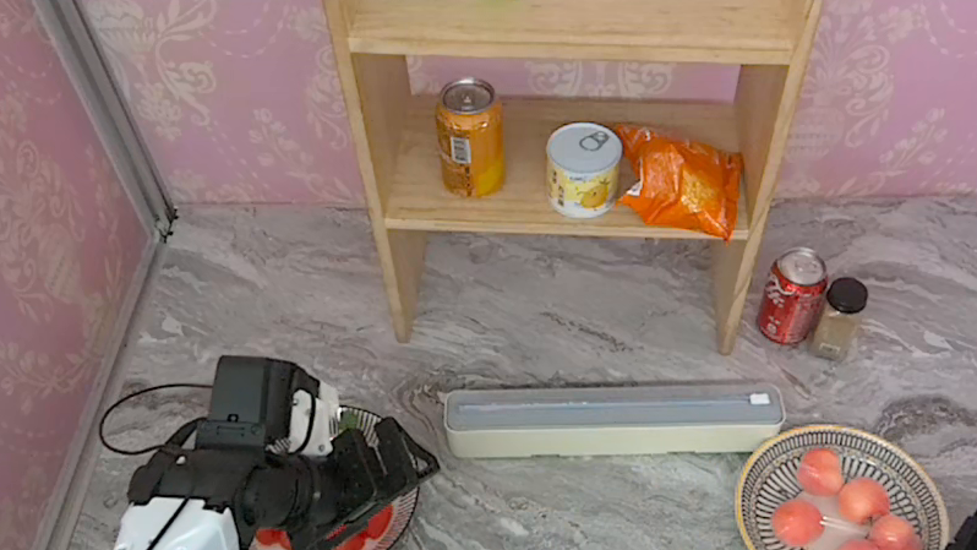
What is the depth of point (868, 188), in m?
1.25
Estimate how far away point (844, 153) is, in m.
1.19
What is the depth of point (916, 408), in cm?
103.4
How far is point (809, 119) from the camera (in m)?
1.15
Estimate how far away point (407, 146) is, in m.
1.00
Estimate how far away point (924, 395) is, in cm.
104.7
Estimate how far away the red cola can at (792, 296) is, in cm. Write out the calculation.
Endpoints: (777, 344), (808, 249)
Actual size ≈ 12.2 cm
Size in the image = √((808 − 777)² + (344 − 249)²) = 100 px
Focal length ≈ 910 px
Depth = focal length × actual size / size in the image = 910 × 12.2 / 100 = 111.0 cm
